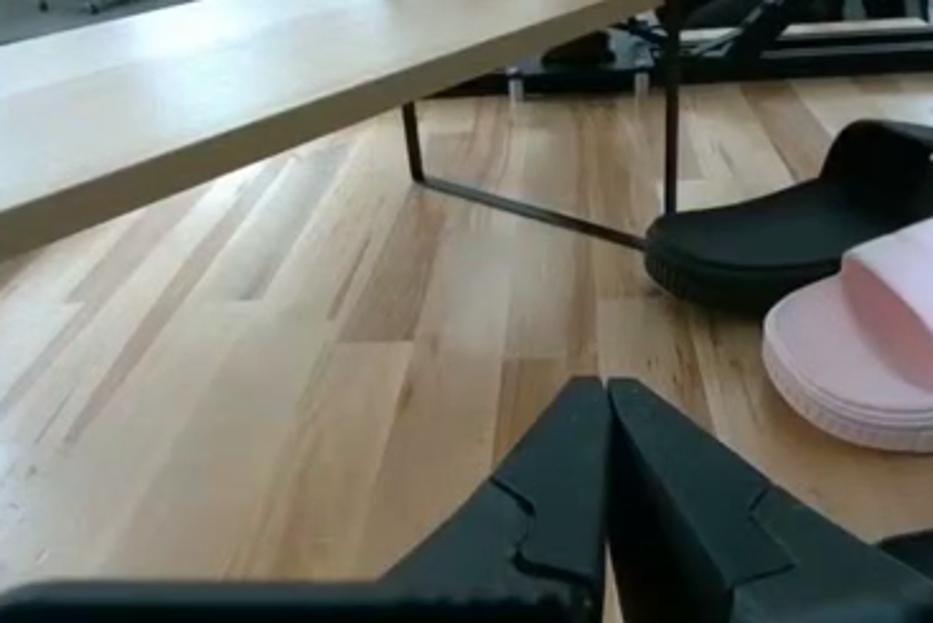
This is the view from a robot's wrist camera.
[request] Compared with the spot now at the image centre, does the black slide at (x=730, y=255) slip out of the picture earlier or later when the camera turns left?
[reply] Earlier.
[request] One statement says the black slide is right of the image centre; another says it is left. Which should be accepted, the second or the first?
[reply] The first.
